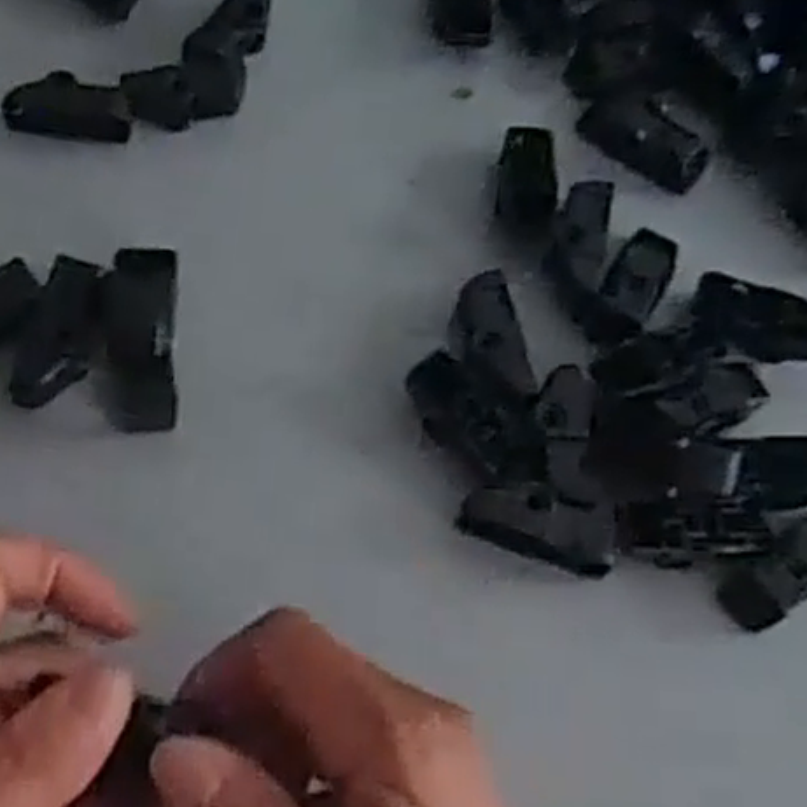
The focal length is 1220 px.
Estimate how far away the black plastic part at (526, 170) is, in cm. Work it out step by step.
Endpoints: (530, 127), (524, 226)
Physical span ≈ 3.5 cm
Span in the image = √((530 − 524)² + (226 − 127)²) = 99 px
Distance from the camera = focal length × physical span / span in the image = 1220 × 3.5 / 99 = 43.1 cm
